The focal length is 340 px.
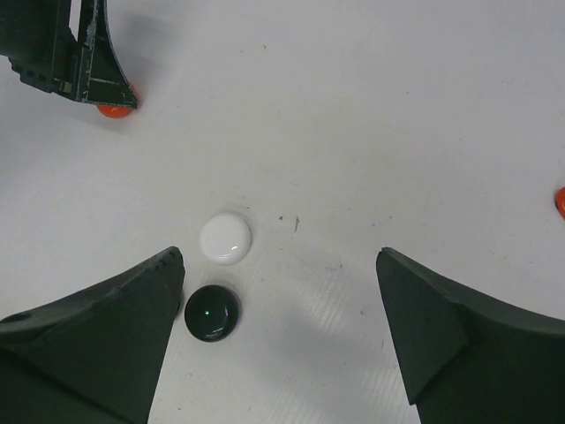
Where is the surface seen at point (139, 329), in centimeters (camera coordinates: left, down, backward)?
(4.4, 3.5, -10.5)

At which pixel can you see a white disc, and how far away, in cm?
(225, 238), 31.7 cm

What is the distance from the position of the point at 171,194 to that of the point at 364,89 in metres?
0.229

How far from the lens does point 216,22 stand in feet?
1.383

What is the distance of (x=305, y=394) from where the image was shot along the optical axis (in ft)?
0.923

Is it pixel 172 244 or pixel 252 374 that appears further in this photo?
pixel 172 244

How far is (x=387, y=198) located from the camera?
0.317 metres

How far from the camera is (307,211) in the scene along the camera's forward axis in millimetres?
327

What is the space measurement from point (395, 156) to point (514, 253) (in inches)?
5.09

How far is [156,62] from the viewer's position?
1.380 ft

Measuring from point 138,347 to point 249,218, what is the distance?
0.774ft

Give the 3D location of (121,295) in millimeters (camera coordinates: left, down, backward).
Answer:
(44, 22, -93)

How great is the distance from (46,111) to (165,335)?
1.427ft

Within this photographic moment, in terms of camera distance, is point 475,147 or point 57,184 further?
point 57,184

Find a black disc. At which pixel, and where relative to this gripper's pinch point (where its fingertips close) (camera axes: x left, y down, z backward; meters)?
[212,314], offset (0.060, 0.068, -0.145)

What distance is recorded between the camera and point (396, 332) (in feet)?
0.416

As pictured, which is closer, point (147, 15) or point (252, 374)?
point (252, 374)

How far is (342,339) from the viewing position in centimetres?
28.8

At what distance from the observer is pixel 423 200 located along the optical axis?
310mm
